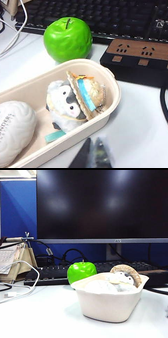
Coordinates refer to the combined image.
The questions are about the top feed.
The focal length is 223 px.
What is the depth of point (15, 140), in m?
0.248
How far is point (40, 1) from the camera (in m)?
0.519
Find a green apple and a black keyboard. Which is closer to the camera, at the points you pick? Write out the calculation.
Green apple: pixel (67, 39), depth ≈ 34.9 cm
Black keyboard: pixel (140, 16), depth ≈ 42.5 cm
Comparison: 34.9 < 42.5
Closer to the camera: green apple
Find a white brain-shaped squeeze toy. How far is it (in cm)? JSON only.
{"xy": [6, 131], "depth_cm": 24.5}
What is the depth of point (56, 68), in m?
0.322
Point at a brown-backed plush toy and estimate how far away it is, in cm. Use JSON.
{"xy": [75, 100], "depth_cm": 26.4}
